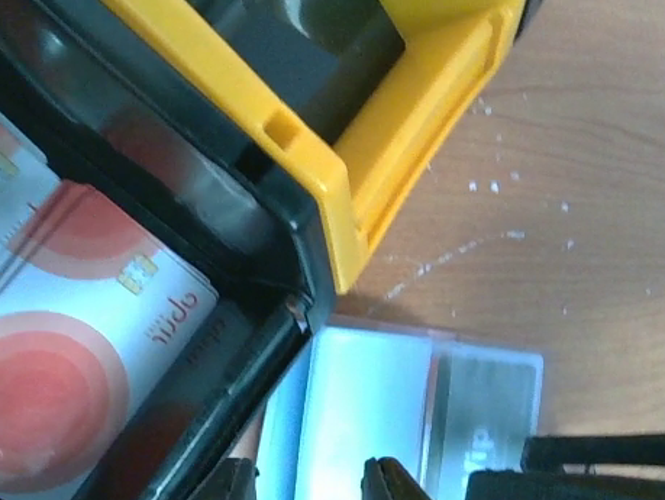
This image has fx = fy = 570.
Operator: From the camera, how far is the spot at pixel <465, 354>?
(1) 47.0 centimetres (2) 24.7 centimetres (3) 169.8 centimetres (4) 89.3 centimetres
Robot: (2) 24.7 centimetres
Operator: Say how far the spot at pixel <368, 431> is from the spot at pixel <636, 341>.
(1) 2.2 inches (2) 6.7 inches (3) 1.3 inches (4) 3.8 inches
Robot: (2) 6.7 inches
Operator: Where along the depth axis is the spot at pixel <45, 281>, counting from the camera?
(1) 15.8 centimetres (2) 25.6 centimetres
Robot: (1) 15.8 centimetres
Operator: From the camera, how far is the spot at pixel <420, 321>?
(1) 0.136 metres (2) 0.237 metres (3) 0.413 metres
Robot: (2) 0.237 metres
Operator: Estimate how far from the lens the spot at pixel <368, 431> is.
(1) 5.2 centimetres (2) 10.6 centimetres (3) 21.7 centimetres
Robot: (3) 21.7 centimetres
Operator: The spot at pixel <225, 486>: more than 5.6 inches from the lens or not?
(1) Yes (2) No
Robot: (2) No
